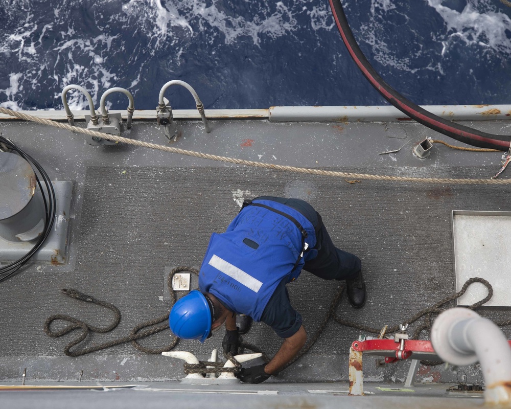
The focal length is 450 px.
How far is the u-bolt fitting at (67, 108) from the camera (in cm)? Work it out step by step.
Edge pixels: (65, 87), (96, 123)
Physical span ≈ 34.0 cm
Apparent span = √((96 - 65)² + (123 - 87)²) = 48 px
Distance from the camera = focal length × physical span / apparent span = 450 × 34.0 / 48 = 318.8 cm
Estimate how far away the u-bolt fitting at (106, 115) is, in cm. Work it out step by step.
Edge pixels: (127, 90), (127, 128)
Physical span ≈ 27.5 cm
Apparent span = 128 - 90 = 38 px
Distance from the camera = focal length × physical span / apparent span = 450 × 27.5 / 38 = 325.7 cm
